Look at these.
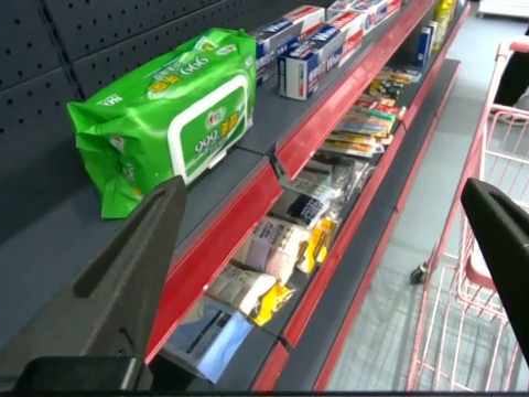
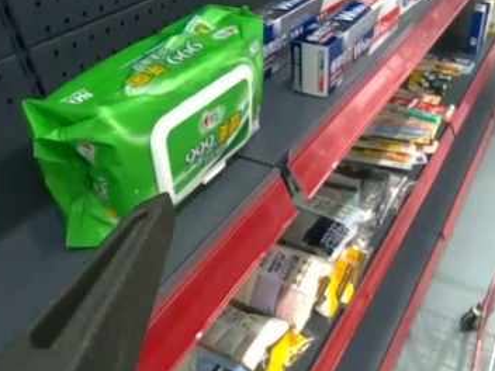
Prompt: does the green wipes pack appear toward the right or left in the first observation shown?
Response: left

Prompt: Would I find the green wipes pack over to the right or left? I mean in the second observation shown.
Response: left

